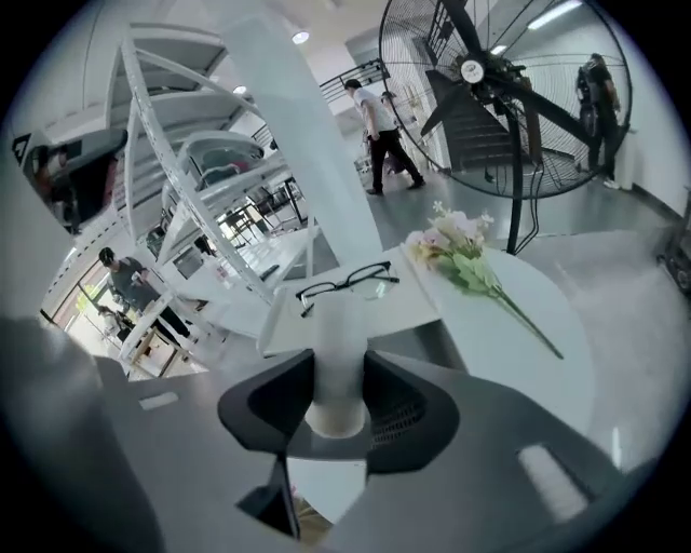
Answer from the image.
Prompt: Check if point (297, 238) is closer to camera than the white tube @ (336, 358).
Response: no

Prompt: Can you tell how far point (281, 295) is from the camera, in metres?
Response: Somewhere near 0.28 metres.

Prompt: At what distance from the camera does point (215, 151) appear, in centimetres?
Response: Point (215, 151) sits about 40 centimetres away.

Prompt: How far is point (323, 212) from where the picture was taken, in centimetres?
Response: The camera is 75 centimetres from point (323, 212).

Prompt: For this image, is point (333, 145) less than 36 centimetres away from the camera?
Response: no

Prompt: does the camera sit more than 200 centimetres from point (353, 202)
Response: no

